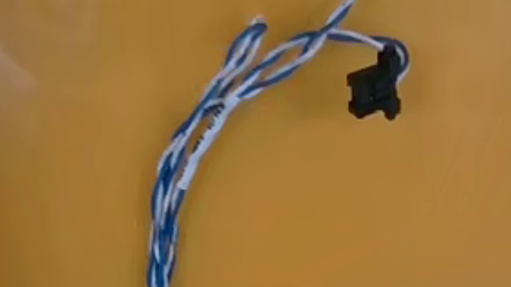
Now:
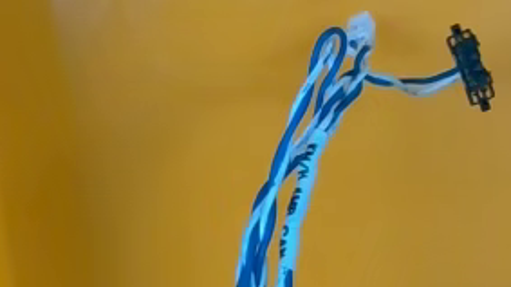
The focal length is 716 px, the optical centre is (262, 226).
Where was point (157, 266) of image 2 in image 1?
out of view
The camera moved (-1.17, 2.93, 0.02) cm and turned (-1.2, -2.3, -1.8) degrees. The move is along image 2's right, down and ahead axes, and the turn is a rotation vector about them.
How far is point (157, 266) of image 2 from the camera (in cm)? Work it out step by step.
Match in image 1: out of view, so can't triangulate
Depth ~ 17.5 cm
